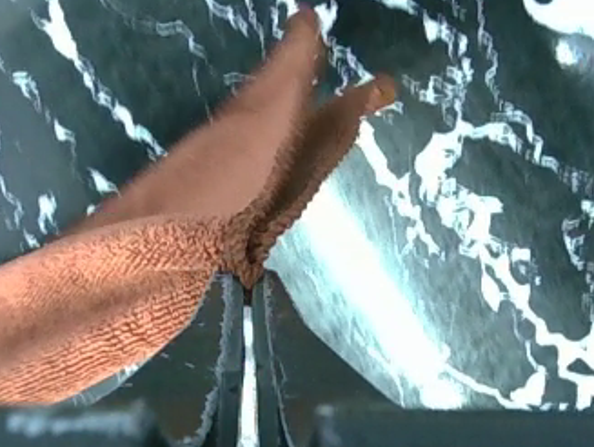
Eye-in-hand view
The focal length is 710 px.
The camera sees the spot at 217,84 at a depth of 33.6 cm.
The camera sees the spot at 0,198 at a depth of 40.1 cm.
The camera sees the spot at 522,168 at a depth of 30.9 cm.
The camera sees the spot at 502,395 at a depth of 35.1 cm.
The camera sees the spot at 84,79 at a depth of 35.6 cm.
The camera sees the spot at 376,13 at a depth of 30.3 cm.
